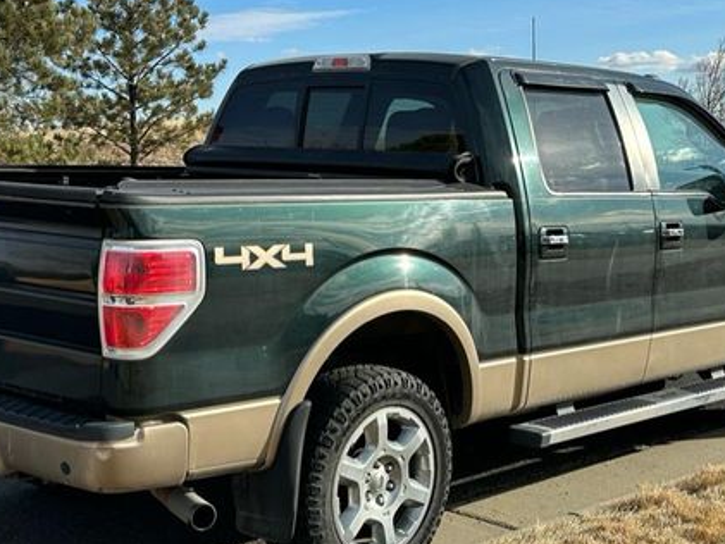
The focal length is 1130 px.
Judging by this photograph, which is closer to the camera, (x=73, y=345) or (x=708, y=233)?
(x=73, y=345)

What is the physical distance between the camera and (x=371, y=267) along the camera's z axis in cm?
416

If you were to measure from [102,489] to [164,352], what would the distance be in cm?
48

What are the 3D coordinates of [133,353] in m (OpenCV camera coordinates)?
(-0.71, 0.26, 3.51)

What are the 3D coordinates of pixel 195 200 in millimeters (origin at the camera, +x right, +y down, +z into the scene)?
(-534, -228, 3610)

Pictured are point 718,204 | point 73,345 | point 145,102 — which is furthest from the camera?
point 145,102

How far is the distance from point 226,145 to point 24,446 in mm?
2615

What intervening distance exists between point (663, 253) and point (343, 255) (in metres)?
2.08

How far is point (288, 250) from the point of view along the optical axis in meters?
3.87

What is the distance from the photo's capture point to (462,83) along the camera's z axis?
4940 millimetres

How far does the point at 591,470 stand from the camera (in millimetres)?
5967

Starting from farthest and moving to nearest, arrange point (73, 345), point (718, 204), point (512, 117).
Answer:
point (718, 204) → point (512, 117) → point (73, 345)

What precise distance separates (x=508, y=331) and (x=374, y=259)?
0.87m

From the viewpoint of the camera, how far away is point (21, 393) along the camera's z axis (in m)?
3.85

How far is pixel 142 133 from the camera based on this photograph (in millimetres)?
30520

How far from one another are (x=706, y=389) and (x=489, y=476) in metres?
1.22

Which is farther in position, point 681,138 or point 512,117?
point 681,138

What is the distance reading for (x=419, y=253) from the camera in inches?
172

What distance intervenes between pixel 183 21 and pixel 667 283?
87.5 feet

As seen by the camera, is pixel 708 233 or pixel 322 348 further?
pixel 708 233

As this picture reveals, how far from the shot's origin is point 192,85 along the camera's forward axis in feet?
101

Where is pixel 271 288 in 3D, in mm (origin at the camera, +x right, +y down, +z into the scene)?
(-309, 55, 3820)

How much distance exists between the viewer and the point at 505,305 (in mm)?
4740
